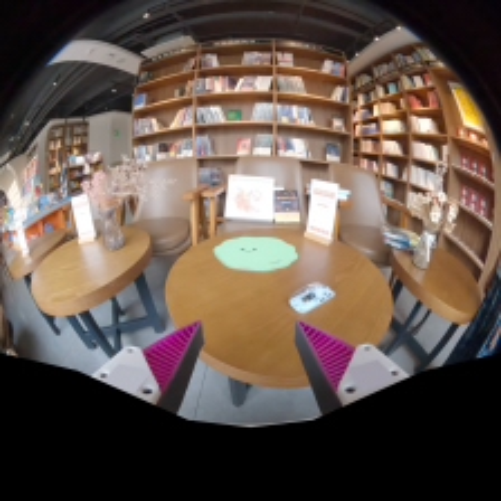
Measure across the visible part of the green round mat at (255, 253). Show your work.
Real size ≈ 24.9 cm
Edges: (215, 253), (296, 253)
Apparent size = 296 - 215 = 81 px
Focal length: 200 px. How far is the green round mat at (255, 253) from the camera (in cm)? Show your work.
Distance = focal length * real size / apparent size = 200 * 24.9 / 81 = 61.5 cm
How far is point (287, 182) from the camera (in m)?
1.237
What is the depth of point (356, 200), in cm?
121.8
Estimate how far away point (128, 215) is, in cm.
152.1
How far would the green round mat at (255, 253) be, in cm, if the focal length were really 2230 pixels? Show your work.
Distance = focal length * real size / apparent size = 2230 * 24.9 / 81 = 685.5 cm
